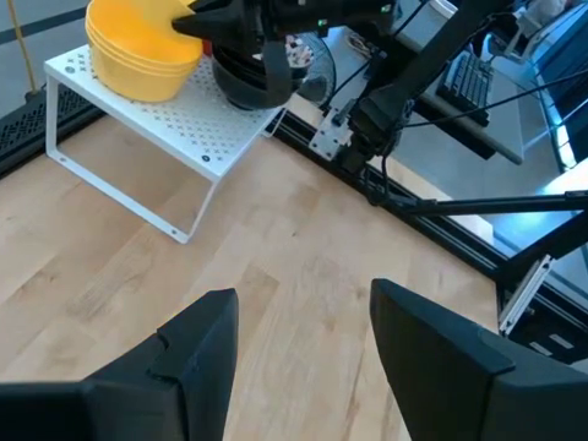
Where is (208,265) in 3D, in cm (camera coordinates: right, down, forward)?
(-10.9, 5.7, 49.9)

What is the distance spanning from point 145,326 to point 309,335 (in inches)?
8.02

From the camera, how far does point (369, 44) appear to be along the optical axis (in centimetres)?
106.7

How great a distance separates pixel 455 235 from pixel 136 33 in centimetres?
65.8

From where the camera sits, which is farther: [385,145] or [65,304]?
[385,145]

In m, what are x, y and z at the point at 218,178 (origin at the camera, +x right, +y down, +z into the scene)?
(-0.079, -0.044, 0.409)

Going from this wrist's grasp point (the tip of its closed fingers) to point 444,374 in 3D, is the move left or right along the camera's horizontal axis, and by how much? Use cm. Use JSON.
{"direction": "right", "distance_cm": 2.5}

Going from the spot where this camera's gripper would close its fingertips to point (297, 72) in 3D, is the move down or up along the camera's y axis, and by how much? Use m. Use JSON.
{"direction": "up", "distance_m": 0.187}

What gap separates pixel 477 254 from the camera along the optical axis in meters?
0.79

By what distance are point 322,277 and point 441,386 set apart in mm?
510

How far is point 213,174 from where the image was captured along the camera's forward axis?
0.41 metres

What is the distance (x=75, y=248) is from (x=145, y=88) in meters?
0.19

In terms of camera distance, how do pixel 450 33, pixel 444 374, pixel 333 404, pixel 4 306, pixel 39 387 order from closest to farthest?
1. pixel 39 387
2. pixel 444 374
3. pixel 4 306
4. pixel 333 404
5. pixel 450 33

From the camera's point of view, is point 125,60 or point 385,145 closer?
point 125,60

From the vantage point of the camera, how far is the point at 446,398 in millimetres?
71

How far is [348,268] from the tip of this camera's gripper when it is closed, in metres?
0.52

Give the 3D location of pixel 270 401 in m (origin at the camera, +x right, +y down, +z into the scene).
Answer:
(-0.027, 0.197, 0.429)

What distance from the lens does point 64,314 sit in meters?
0.38

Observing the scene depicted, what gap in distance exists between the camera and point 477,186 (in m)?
3.04

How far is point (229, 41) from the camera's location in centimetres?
37.7

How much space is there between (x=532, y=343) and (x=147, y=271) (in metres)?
0.77

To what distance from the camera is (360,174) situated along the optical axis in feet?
2.50

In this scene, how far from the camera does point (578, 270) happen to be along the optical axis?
309.0 cm

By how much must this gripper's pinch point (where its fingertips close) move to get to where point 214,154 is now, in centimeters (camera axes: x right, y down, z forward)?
(-8.7, -9.0, 31.2)

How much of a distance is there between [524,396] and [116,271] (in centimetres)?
44.7

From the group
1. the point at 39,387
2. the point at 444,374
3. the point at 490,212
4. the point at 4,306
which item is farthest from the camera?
the point at 490,212

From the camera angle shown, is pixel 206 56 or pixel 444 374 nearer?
pixel 444 374
